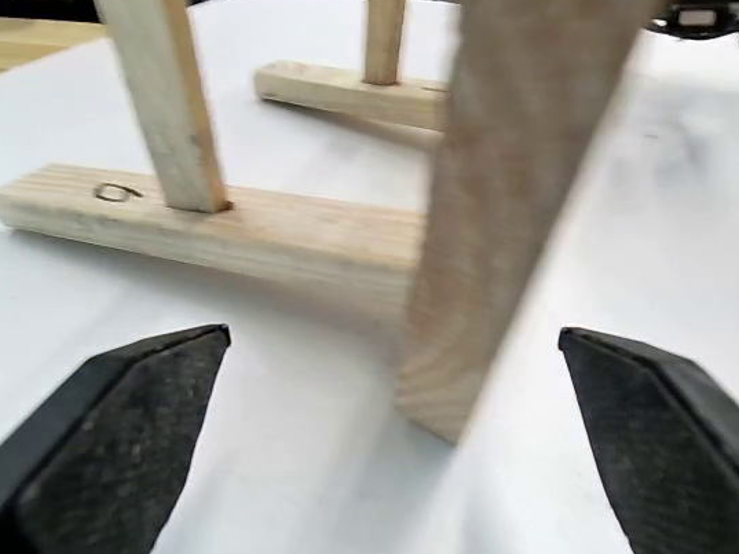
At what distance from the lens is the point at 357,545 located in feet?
0.360

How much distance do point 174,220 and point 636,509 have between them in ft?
0.558

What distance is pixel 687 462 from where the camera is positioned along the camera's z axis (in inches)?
2.18

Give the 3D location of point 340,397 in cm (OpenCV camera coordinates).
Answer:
(-1.0, 4.2, 14.0)

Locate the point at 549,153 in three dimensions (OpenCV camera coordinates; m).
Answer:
(0.031, -0.021, 0.072)

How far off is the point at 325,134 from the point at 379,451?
232 millimetres

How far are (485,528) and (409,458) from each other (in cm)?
2.8

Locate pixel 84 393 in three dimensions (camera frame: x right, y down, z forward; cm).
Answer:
(-4.1, 1.7, 6.1)

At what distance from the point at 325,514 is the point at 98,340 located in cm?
11.1

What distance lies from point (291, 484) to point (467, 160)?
102 millimetres

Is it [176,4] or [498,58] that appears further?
[176,4]

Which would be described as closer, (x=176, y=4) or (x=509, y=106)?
(x=509, y=106)

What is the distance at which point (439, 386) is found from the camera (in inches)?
4.59

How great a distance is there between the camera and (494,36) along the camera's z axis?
6.8 centimetres

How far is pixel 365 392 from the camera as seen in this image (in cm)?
14.1

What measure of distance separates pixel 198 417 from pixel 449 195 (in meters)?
0.069

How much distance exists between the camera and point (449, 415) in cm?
12.1

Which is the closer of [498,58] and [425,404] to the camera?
[498,58]

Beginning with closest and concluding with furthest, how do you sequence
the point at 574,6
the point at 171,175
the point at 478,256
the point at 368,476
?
1. the point at 574,6
2. the point at 478,256
3. the point at 368,476
4. the point at 171,175

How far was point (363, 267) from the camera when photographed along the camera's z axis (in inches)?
5.76

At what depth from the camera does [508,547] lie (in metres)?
0.107

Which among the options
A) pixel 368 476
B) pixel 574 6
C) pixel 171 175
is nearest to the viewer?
pixel 574 6

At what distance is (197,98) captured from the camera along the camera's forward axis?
14.9 cm
